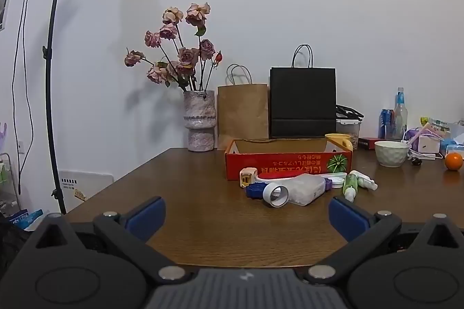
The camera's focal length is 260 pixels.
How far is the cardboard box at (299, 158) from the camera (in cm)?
68.5
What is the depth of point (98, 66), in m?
1.106
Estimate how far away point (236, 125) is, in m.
1.038
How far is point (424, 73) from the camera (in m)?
1.012
